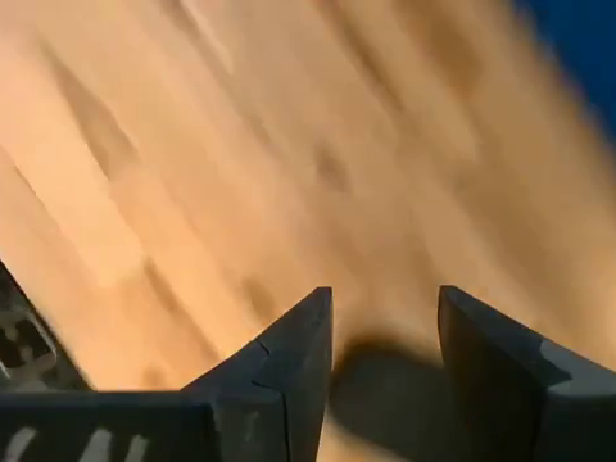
distance camera the point at (x=249, y=217)
Reply in plain English.
Answer:
Estimated at 13.5 inches.
At what distance from the camera does the point at (x=49, y=410) appear? Reply in plain English.
Answer:
About 1.5 inches from the camera.
From this vantage point, how far off is the point at (x=497, y=75)? Reply in plain English.
Answer:
The point at (x=497, y=75) sits about 13.0 inches away.
For this image, determine the depth of the point at (x=457, y=126). Reply in plain English.
Answer:
That's 13.1 inches.
